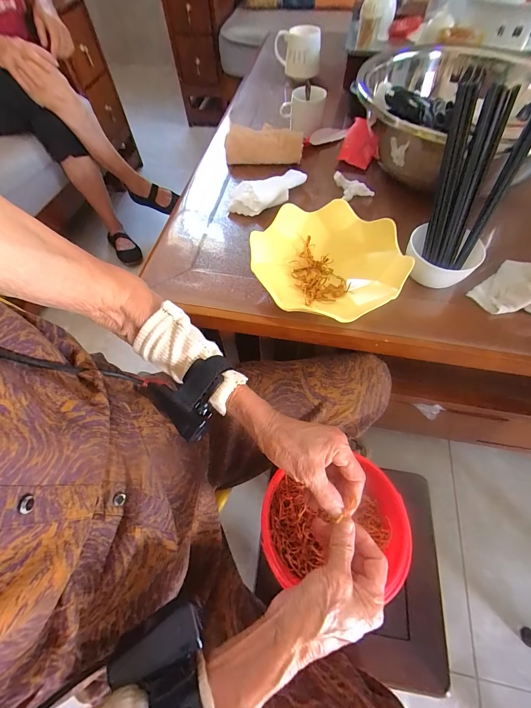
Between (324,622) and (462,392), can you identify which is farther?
(462,392)

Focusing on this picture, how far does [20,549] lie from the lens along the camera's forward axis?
18.6 centimetres

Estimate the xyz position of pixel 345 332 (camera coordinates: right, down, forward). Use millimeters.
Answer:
(107, -29, 391)

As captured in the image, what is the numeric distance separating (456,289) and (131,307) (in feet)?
1.425

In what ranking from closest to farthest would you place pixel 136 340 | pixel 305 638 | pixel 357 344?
pixel 305 638
pixel 136 340
pixel 357 344

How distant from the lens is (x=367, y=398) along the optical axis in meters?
0.386

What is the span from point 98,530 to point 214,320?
0.266 meters

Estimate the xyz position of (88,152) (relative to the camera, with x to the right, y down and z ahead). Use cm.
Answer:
(-55.2, -62.9, 90.9)

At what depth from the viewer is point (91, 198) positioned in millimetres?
1004

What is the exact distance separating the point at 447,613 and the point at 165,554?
66.6 centimetres

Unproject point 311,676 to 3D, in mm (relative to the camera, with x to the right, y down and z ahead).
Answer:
(44, 310, 280)

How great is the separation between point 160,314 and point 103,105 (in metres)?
1.391

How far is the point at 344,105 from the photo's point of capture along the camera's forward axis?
2.554 feet

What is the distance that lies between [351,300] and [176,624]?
37.6 cm

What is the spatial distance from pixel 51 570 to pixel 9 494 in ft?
0.199

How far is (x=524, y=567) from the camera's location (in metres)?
0.649

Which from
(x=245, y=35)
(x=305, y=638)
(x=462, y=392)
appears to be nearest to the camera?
(x=305, y=638)

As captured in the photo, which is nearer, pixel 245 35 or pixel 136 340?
pixel 136 340

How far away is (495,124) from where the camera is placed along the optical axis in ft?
1.189

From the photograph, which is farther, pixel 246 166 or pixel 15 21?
pixel 15 21

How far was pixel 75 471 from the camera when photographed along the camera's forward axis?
228 millimetres

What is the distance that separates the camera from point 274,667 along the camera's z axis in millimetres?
210

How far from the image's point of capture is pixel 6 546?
178mm
